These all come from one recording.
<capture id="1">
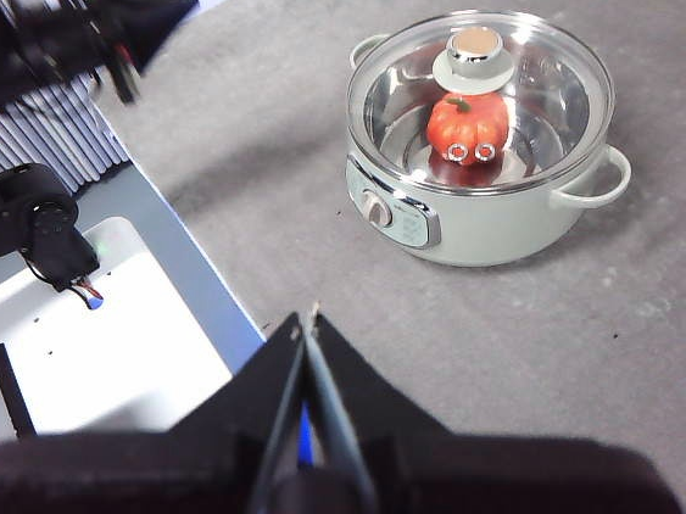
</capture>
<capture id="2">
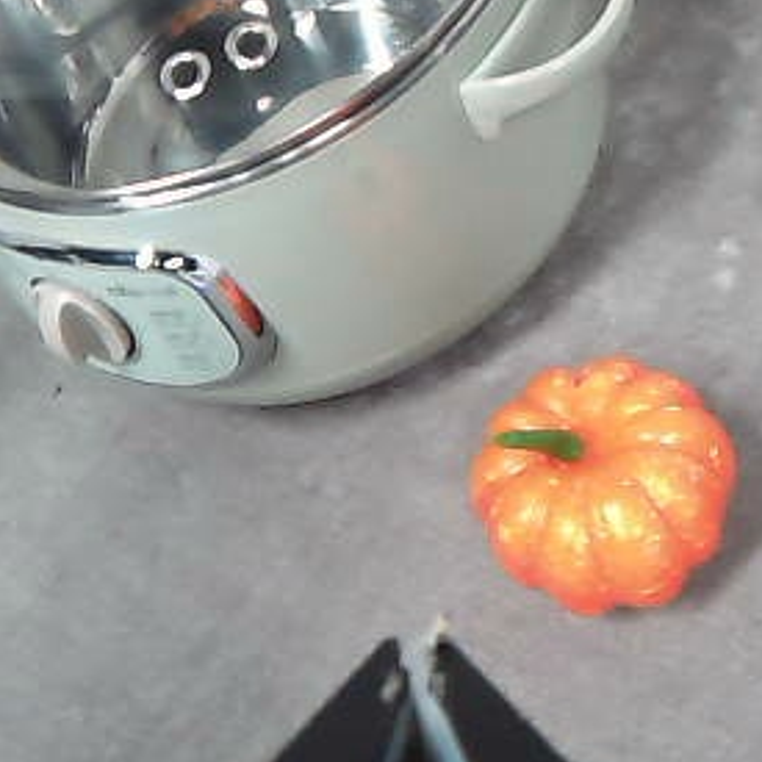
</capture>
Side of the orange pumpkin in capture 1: right.
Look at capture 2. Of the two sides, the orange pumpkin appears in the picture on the right.
